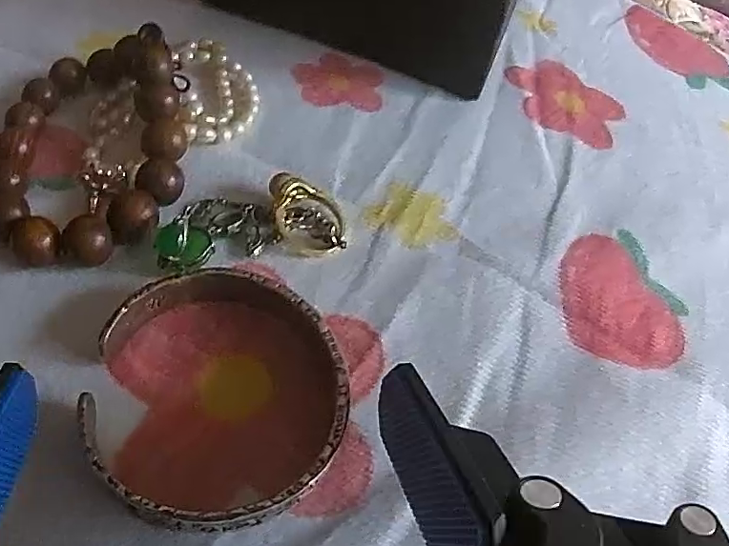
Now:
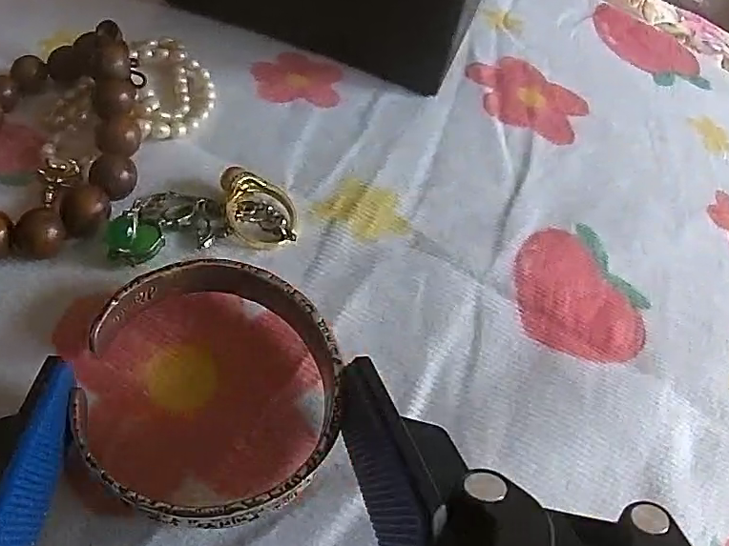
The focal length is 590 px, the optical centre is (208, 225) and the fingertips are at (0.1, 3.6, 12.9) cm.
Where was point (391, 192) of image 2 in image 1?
[438, 198]
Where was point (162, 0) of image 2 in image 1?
[200, 1]
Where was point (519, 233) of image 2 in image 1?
[563, 239]
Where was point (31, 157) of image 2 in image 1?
[75, 161]
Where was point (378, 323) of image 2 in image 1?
[428, 330]
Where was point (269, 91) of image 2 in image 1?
[312, 95]
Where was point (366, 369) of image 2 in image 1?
[411, 376]
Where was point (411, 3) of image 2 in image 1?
[453, 6]
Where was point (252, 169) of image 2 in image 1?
[299, 175]
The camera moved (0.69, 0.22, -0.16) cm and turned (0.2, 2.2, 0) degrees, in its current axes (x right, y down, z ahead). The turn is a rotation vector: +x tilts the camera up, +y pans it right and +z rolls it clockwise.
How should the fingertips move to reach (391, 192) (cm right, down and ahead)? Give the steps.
Match in image 1: (438, 198)
Lens distortion: too large to triangulate
Estimated depth: about 17.2 cm
Right of the camera: about 5.5 cm
Down from the camera: about -1.0 cm
Offset = (right, down, depth) - fingertips = (5.5, -1.0, 17.2) - (0.1, 3.6, 12.9) = (5.4, -4.6, 4.3) cm
Between the fingers? no
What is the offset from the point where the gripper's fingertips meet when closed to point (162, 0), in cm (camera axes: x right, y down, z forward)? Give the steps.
Match in image 1: (200, 1)
Lens distortion: too large to triangulate
Estimated depth: about 24.8 cm
Right of the camera: about -2.1 cm
Down from the camera: about -10.0 cm
Offset = (right, down, depth) - fingertips = (-2.1, -10.0, 24.8) - (0.1, 3.6, 12.9) = (-2.2, -13.6, 11.9) cm
Between the fingers? no
